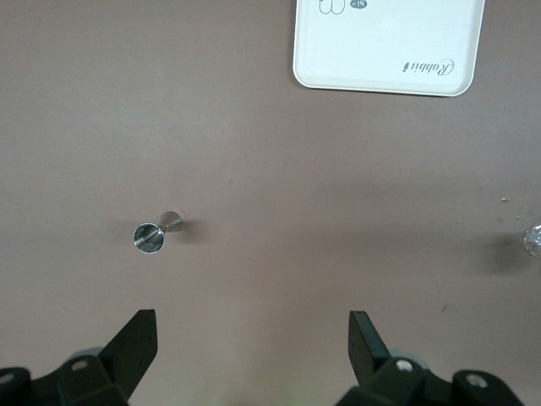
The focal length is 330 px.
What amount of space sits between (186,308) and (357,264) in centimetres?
34.1

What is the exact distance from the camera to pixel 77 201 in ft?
1.97

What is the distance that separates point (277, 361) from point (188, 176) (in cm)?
40.7

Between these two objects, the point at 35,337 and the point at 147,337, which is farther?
the point at 35,337

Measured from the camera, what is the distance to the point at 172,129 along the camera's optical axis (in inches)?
22.75

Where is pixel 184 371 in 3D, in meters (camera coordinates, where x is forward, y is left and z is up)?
(0.662, 0.180, -0.336)

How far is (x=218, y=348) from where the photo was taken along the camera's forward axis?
652 mm

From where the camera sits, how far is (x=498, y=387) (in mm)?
94

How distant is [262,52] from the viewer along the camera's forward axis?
55.5 cm

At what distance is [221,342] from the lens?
65.0 cm

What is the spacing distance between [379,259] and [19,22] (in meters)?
0.75

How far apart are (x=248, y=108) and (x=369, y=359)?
1.683 ft

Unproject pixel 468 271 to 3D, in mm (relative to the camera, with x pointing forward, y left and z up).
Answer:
(624, -375, -124)

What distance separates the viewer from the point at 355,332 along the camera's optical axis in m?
0.14

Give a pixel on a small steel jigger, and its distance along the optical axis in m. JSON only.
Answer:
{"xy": [150, 237], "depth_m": 0.502}

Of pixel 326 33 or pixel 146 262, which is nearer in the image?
pixel 326 33

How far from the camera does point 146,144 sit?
0.58 metres

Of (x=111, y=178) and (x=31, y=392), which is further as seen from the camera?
(x=111, y=178)
